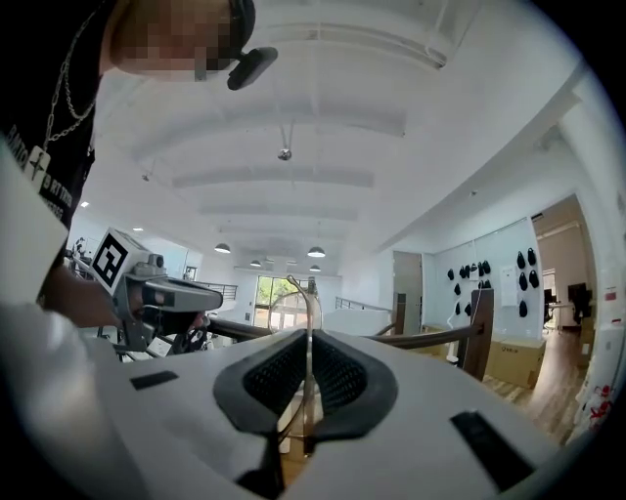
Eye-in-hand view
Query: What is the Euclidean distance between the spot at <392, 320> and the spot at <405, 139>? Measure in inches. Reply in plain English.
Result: From the spot at <392, 320> to the spot at <405, 139> it is 109.5 in.
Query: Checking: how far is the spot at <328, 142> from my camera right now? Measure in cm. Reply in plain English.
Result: The camera is separated from the spot at <328, 142> by 217.6 cm.
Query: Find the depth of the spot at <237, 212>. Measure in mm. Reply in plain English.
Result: The spot at <237, 212> appears at a camera distance of 4020 mm.
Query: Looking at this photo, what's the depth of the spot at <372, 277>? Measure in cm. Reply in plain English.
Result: The distance from the camera to the spot at <372, 277> is 341.9 cm.
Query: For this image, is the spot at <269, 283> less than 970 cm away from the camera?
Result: yep
